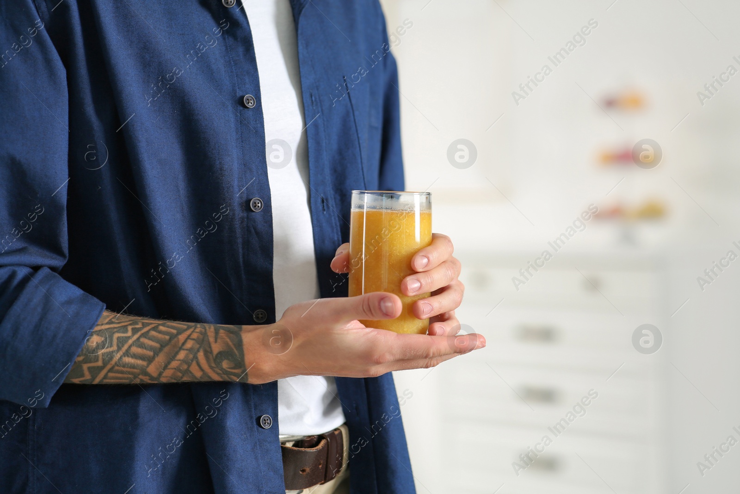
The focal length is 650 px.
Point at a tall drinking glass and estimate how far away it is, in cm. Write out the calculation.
Pixel: (388, 248)
Endpoints: (388, 192), (389, 329)
Apparent size = √((389 − 388)² + (329 − 192)²) = 137 px
Actual size ≈ 13.4 cm
Depth = focal length × actual size ÷ apparent size = 650 × 13.4 ÷ 137 = 63.6 cm
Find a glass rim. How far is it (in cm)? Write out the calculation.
Pixel: (391, 192)
Endpoints: (352, 192), (431, 193)
Apparent size = √((431 − 352)² + (193 − 192)²) = 79 px
Actual size ≈ 7.5 cm
Depth = focal length × actual size ÷ apparent size = 650 × 7.5 ÷ 79 = 61.7 cm
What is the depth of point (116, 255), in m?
0.622
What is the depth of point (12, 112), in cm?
56.3
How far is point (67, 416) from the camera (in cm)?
59.6
